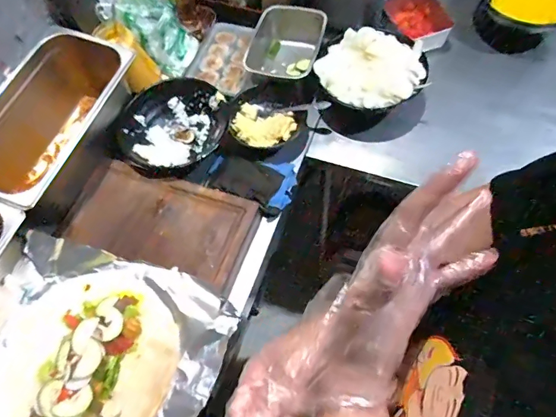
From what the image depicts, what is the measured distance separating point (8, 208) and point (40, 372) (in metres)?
0.231

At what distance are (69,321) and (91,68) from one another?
18.34 inches

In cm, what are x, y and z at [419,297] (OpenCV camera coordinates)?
(10.8, 6.8, 31.2)

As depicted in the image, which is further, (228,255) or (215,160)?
(215,160)

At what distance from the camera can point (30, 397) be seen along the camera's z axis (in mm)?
564

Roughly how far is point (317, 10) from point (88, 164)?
0.523 meters

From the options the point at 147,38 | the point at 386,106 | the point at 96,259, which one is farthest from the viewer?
the point at 147,38

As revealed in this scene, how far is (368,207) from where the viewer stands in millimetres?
722

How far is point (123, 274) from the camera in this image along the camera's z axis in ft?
2.067

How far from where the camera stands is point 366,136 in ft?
2.447

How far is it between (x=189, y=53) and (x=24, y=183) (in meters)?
0.409

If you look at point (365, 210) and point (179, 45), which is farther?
point (179, 45)

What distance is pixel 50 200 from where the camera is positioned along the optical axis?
63.6cm

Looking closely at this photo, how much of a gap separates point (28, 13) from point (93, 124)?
19.2 centimetres

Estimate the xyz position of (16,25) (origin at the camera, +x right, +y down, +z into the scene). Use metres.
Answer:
(-0.413, -0.291, 0.643)

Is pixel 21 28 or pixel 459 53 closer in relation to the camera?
pixel 21 28

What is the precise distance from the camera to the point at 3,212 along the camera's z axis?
0.569m

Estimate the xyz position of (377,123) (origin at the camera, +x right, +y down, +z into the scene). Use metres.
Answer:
(0.176, -0.151, 0.724)

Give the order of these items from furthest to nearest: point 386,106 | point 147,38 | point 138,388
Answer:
point 147,38
point 386,106
point 138,388

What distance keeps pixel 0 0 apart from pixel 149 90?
9.70 inches

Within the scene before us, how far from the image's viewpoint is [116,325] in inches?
21.83

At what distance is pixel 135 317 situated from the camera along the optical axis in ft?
1.923

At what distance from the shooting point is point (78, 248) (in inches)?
24.78
